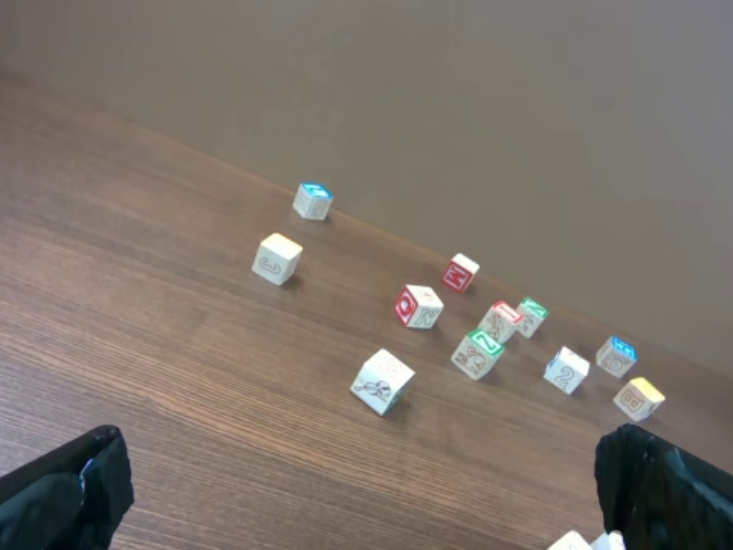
Question: Tap the whitish cube seen at (565, 372) on its side nearest the airplane-marked cube seen at (382, 381). Does it scoot right or left as the camera sees it?
Answer: right

Question: Is it wrong to say that the airplane-marked cube seen at (382, 381) sits left of the whitish cube seen at (565, 372) from the camera's point of view?
Answer: no

